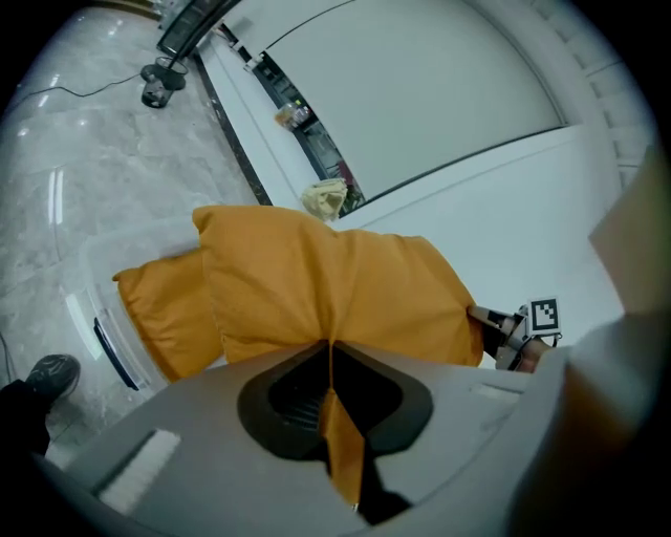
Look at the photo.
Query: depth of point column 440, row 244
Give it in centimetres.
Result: Approximately 78.1 centimeters.
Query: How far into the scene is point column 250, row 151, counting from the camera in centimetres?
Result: Approximately 87.0 centimeters.
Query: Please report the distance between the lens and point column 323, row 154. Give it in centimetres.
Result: Approximately 118.4 centimeters.
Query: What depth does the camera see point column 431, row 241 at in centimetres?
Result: Approximately 79.3 centimeters.
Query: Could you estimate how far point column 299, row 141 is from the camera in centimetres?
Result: Approximately 102.7 centimeters.
